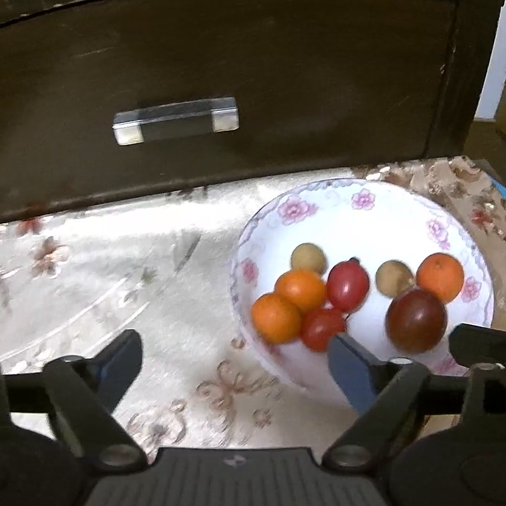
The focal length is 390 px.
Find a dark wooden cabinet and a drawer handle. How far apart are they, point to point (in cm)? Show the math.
Dark wooden cabinet: at (177, 55), depth ≈ 24.4 cm
Drawer handle: at (174, 121), depth ≈ 26.3 cm
Gap across the image ≈ 4.3 cm
Depth gap = 26.3 - 24.4 = 1.9 cm
Distance = √(gap across the image² + depth gap²) = √(4.3² + 1.9²) = 4.7 cm
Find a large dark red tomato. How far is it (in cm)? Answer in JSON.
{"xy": [414, 320], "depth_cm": 20.6}
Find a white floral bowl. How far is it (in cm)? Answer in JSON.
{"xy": [367, 202], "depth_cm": 29.2}
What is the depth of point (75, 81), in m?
0.244
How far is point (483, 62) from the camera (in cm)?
25.8
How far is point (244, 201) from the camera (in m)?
0.318
